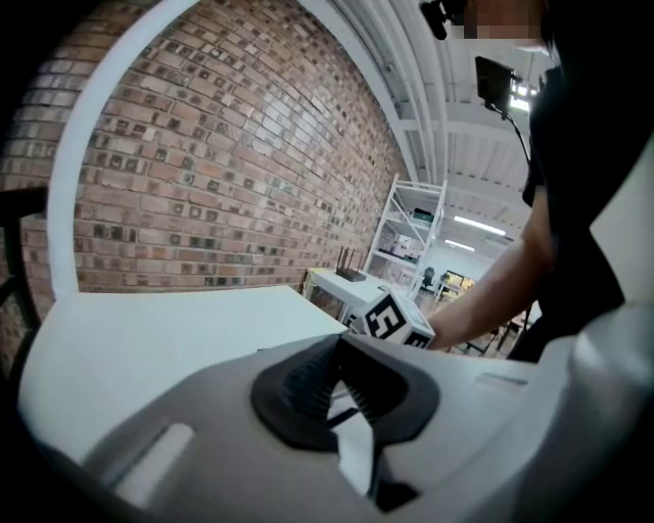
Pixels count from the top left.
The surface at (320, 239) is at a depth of 113.5 cm.
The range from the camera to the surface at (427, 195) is 158.7 cm.
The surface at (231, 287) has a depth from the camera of 72.2 cm.
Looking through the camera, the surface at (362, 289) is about 102.9 cm away.
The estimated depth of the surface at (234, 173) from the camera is 55.9 cm.
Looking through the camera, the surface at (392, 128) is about 133.9 cm away.
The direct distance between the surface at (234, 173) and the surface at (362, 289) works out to 98.2 cm.
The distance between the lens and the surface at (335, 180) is 104.2 cm.
